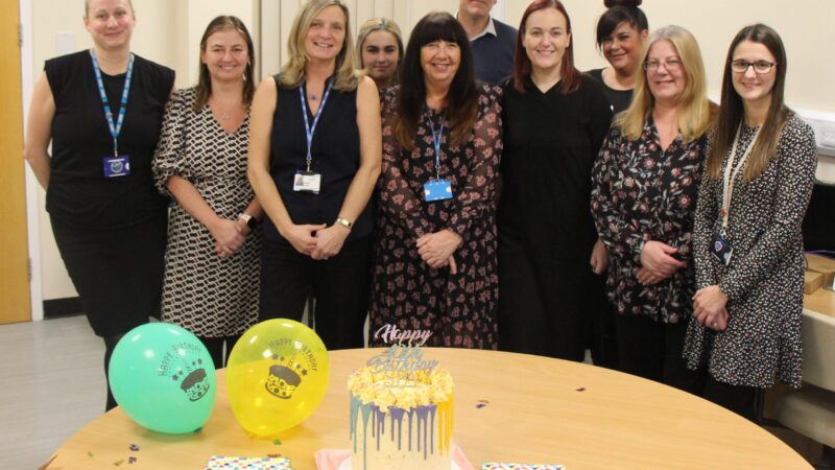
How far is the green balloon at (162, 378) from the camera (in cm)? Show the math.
Edge pixels: (161, 321), (161, 433)
True size: about 23.7 cm
Apparent size = 433 - 321 = 112 px
Focal length: about 940 px
Distance from the camera = focal length * true size / apparent size = 940 * 23.7 / 112 = 198.9 cm
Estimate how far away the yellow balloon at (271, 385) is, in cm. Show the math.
Edge pixels: (273, 319), (273, 436)
True size: about 24.9 cm
Apparent size = 436 - 319 = 117 px
Distance from the camera = focal length * true size / apparent size = 940 * 24.9 / 117 = 200.1 cm
